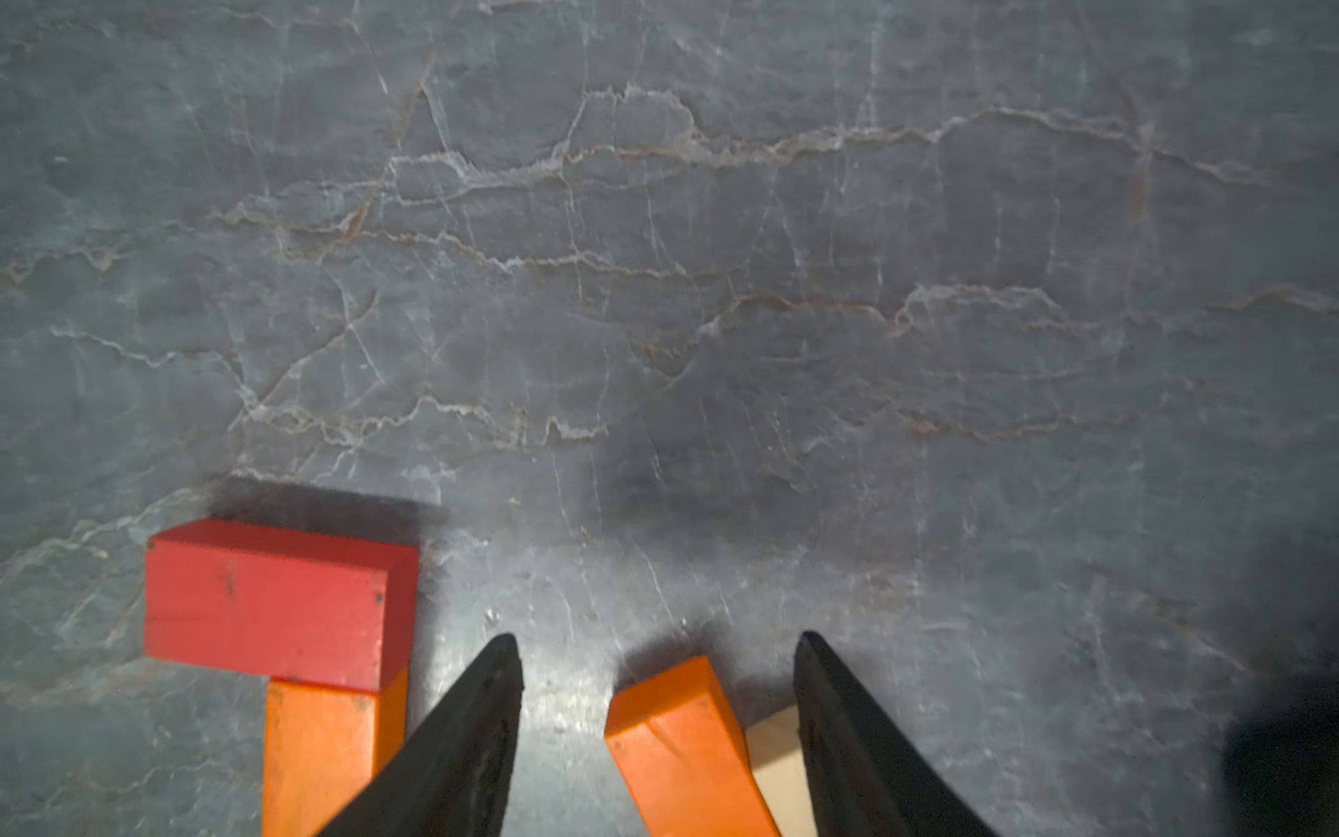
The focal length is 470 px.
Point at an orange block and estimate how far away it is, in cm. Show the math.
Pixel: (671, 727)
Opposite edges: (631, 794), (745, 742)
Span in pixels = √((745 - 631)² + (794 - 742)²) = 125 px
True span ≈ 3.1 cm
Depth = focal length · true span / span in pixels = 470 · 3.1 / 125 = 11.7 cm
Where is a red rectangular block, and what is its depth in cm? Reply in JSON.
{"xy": [295, 605], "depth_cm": 11.5}
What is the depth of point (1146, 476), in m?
0.122
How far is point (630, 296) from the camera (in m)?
0.123
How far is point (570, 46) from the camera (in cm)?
12.0
